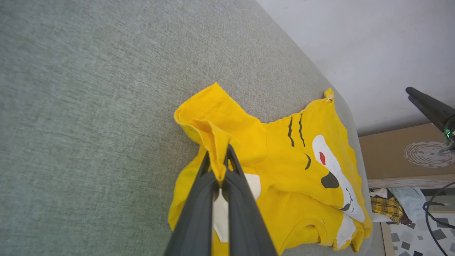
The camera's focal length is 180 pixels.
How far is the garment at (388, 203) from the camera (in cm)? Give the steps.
Actual size ≈ 11.1 cm
Opposite edges: (383, 214), (392, 197)
Size in the image = √((392 − 383)² + (214 − 197)²) = 19 px
Depth = focal length × actual size / size in the image = 180 × 11.1 / 19 = 105.2 cm
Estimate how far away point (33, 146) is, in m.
0.092
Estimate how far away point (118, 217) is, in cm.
11.2
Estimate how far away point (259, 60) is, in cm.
24.4
